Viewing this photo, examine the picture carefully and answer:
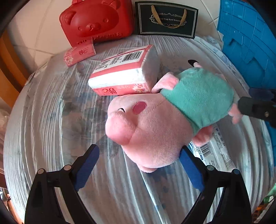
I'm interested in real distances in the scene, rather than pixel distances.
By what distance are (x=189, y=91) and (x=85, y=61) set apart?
34.2cm

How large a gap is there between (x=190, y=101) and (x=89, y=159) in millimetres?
115

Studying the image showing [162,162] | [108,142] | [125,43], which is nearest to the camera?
[162,162]

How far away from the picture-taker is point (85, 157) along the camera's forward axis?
79 millimetres

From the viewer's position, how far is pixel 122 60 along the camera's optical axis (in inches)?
5.96

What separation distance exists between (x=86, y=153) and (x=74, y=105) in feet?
0.536

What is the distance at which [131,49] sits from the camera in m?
0.160

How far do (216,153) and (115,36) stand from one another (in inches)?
18.77

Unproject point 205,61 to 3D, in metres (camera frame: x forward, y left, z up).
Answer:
(0.254, -0.215, 0.173)

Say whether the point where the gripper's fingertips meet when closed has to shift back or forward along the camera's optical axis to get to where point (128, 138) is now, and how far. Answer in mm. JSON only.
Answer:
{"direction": "back", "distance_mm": 29}

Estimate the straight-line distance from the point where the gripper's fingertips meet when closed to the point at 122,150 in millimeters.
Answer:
37

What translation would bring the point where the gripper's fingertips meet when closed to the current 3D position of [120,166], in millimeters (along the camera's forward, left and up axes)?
(13, 25, -39)

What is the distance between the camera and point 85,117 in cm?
18.8

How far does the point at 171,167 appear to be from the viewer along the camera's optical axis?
0.447 feet

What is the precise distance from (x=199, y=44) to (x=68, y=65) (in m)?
0.532

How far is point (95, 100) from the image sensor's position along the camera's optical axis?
20.7 centimetres

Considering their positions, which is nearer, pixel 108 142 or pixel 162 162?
pixel 162 162

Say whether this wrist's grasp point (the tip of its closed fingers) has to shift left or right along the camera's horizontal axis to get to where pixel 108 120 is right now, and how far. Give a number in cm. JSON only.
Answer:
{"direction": "left", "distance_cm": 3.1}

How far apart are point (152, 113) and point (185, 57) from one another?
0.910 ft

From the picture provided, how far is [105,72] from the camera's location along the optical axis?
0.519 feet

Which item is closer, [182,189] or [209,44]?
[182,189]

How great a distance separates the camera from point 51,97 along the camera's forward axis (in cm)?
23.0

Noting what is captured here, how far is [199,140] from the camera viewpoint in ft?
0.424

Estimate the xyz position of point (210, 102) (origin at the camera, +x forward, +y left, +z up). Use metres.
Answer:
(0.096, -0.080, 0.015)

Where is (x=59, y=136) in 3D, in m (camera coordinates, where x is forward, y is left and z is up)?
(0.172, 0.159, -0.041)

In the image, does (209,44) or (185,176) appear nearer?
(185,176)

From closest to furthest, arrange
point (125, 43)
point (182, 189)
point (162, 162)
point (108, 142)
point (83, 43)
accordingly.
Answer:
point (162, 162)
point (182, 189)
point (108, 142)
point (83, 43)
point (125, 43)
